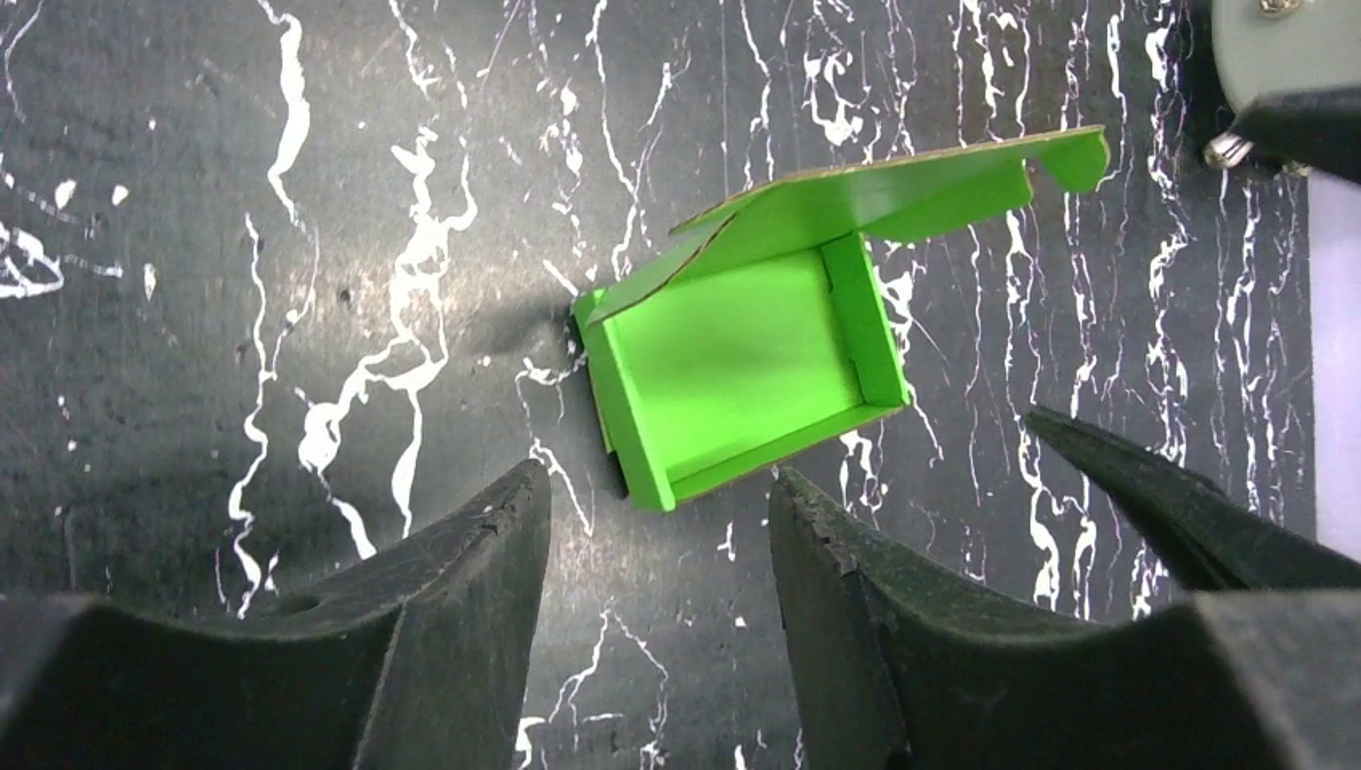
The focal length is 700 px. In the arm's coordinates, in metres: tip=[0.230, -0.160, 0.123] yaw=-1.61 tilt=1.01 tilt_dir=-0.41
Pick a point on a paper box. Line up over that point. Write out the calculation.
Paper box: at (743, 364)
Spot straight below the gripper: (505, 451)
Gap right in the picture ≈ 0.098 m
Gap up in the picture ≈ 0.034 m
Picture right, in the arm's axes = (cos(yaw), sin(yaw)) = (cos(-1.61), sin(-1.61)) = (-0.039, -0.999)
Picture up, in the arm's axes = (-sin(yaw), cos(yaw)) = (0.999, -0.039)
Move = gap right × picture right + gap up × picture up = 0.098 × (-0.039, -0.999) + 0.034 × (0.999, -0.039) = (0.030, -0.099) m
Goal = tip + move = (0.230, -0.160) + (0.030, -0.099) = (0.260, -0.259) m
Distance to move = √(0.030² + (-0.099)²) = 0.103 m
Lined up before the move (within 0.02 m)? 0.103 ≥ 0.02, so no
